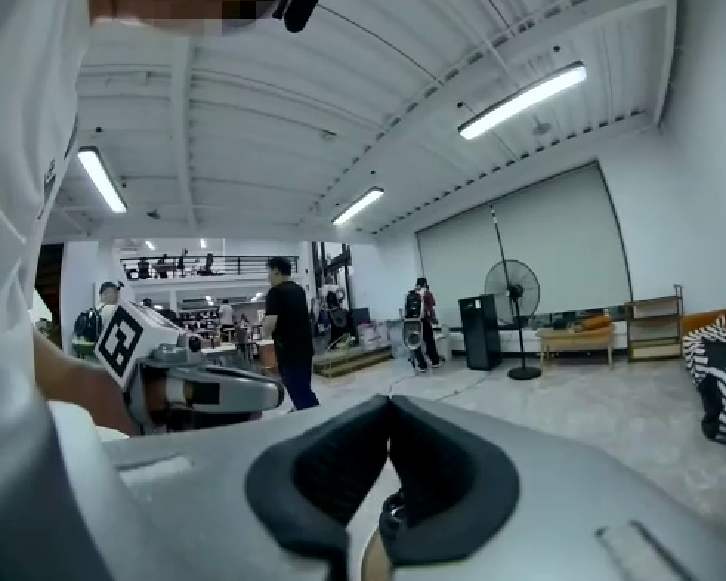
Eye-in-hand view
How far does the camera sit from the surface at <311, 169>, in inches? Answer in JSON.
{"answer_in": 104.8}
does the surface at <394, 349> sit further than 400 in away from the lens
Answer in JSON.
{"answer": false}
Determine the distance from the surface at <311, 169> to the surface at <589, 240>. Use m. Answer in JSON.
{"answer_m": 3.938}
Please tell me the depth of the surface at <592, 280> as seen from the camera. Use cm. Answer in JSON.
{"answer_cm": 214.6}
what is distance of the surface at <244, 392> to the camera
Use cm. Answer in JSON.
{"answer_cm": 19.7}
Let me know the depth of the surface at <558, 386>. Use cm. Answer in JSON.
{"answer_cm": 169.9}
